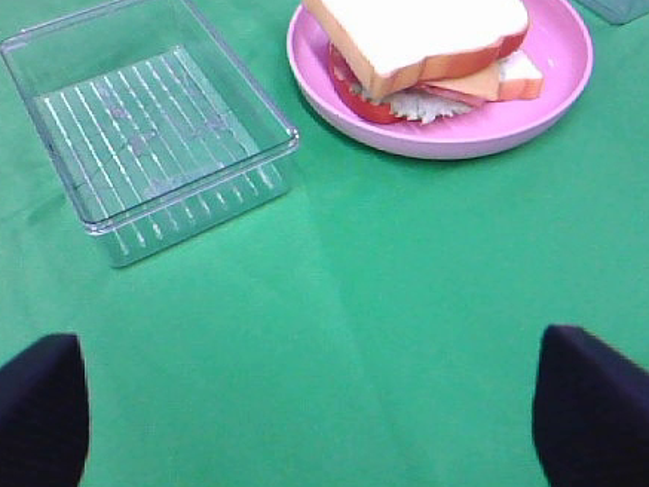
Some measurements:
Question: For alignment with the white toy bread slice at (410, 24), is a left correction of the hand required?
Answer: no

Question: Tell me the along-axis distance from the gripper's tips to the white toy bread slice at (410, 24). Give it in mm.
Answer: approximately 382 millimeters

